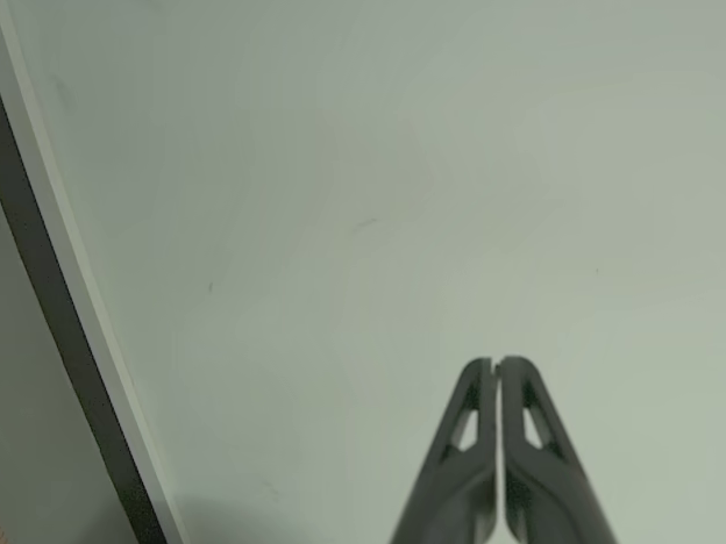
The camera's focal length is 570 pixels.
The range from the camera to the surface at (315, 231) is 567 mm.
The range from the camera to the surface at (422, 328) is 597 mm.
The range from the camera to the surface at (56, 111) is 565 mm.
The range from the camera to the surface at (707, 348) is 523 mm.
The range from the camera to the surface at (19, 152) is 595 mm.
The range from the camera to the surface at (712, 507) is 623 mm.
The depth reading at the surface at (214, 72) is 513 mm.
